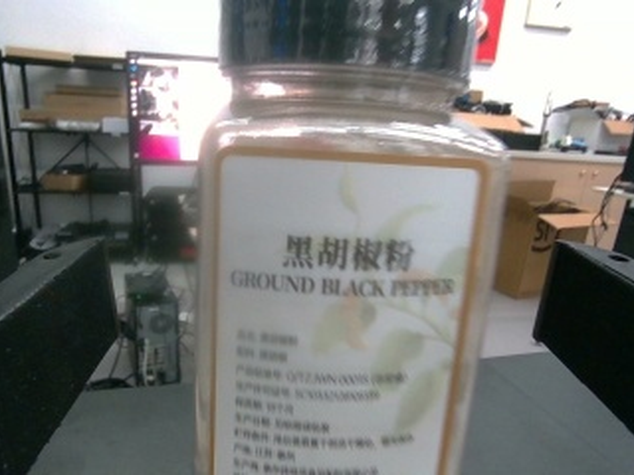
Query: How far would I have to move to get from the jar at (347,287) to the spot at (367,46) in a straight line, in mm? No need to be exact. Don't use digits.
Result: Forty-nine millimetres
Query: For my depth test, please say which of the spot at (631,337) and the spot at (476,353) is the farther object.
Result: The spot at (476,353)
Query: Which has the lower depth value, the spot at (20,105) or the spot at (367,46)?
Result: The spot at (367,46)
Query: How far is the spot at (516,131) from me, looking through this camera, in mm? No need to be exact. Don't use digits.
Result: Two thousand seven hundred six millimetres
